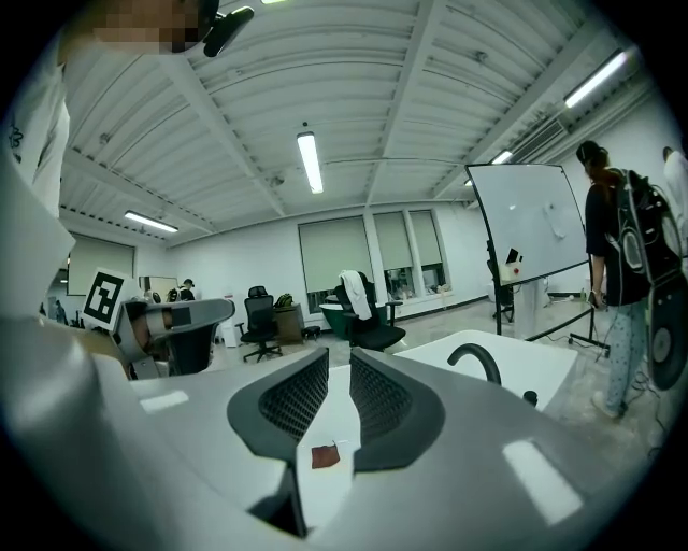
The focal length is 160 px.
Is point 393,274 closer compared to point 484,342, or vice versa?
point 484,342

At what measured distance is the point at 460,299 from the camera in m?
3.317

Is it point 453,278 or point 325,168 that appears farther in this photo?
point 453,278

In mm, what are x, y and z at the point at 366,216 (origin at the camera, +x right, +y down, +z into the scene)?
(523, -1204, 3595)

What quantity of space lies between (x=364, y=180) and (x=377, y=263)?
5.607 ft

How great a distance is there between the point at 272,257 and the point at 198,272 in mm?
2098

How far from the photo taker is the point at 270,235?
3453mm

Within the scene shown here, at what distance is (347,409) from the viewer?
64.8 cm

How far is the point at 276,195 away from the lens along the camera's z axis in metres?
2.797

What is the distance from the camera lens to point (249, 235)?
3.427m

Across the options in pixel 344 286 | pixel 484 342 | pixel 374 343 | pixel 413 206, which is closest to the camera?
pixel 484 342

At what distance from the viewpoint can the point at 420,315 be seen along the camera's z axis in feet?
10.856

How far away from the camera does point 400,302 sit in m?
1.683

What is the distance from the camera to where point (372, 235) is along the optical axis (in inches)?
139.38

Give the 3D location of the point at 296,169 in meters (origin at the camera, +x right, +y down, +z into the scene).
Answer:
(-0.719, -1.528, 2.205)

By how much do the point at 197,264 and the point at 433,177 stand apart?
229.67 inches

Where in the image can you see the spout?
(489,367)

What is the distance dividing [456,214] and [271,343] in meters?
5.116
